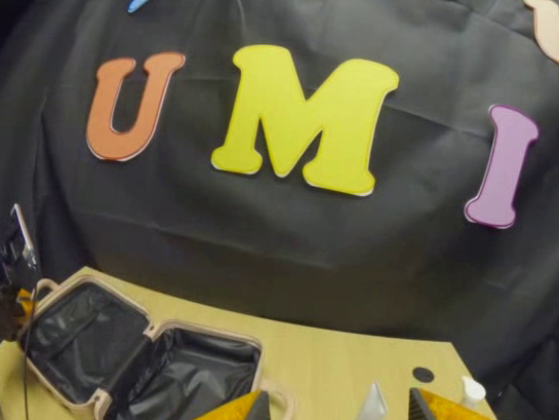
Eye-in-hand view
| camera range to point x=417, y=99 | 66.9 centimeters. |
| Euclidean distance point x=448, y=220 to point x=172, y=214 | 65.3 centimeters. |
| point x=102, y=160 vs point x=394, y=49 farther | Point x=102, y=160. |
